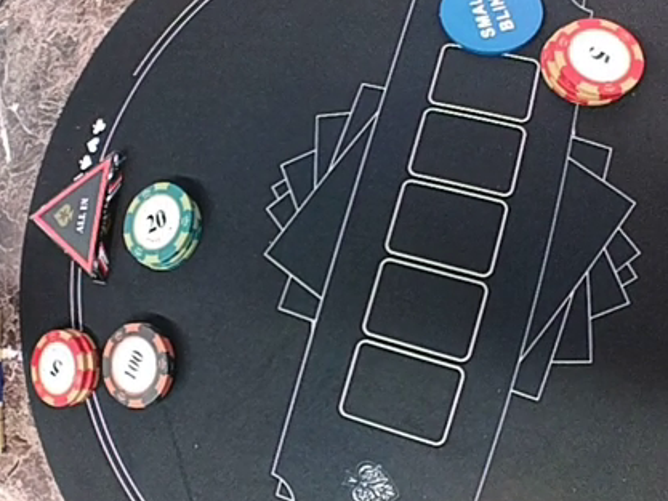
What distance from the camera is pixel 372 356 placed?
223 mm

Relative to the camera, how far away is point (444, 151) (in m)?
0.233

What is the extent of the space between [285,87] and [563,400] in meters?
0.191

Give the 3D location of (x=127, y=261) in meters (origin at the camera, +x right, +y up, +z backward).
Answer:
(-0.106, -0.004, -0.268)

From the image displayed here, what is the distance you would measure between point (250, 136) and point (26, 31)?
0.233m

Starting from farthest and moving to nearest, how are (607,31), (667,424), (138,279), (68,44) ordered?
1. (68,44)
2. (138,279)
3. (607,31)
4. (667,424)

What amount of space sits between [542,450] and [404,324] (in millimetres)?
77

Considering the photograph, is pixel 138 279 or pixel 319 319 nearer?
pixel 319 319

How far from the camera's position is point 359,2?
262mm

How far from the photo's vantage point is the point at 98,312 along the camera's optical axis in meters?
0.267

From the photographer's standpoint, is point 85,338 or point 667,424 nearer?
point 667,424

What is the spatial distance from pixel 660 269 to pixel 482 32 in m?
0.132

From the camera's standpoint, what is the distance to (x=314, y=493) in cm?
21.7

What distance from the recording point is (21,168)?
31.1cm

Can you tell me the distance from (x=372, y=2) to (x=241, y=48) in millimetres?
72

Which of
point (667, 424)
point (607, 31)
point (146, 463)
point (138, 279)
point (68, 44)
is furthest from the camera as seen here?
point (68, 44)

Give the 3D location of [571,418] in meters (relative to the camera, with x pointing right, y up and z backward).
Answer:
(0.094, -0.065, -0.195)

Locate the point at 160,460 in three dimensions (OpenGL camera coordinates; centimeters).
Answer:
(-8.4, -9.9, -24.1)

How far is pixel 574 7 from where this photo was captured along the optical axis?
0.229 metres

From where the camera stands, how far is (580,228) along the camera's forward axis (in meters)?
0.210

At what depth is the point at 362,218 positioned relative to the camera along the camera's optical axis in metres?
0.237

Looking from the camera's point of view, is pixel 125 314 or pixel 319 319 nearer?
pixel 319 319

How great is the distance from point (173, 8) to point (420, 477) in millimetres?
285
